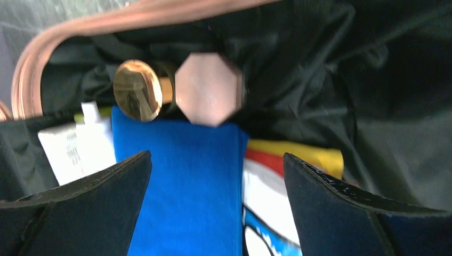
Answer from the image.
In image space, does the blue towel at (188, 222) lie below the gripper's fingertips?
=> yes
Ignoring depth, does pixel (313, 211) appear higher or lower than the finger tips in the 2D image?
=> lower
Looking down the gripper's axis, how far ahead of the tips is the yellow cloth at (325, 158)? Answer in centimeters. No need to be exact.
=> 3
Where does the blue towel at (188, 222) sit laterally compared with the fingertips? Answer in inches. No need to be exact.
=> left: 1
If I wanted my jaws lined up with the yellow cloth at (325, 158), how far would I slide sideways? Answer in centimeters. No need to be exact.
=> right: 10
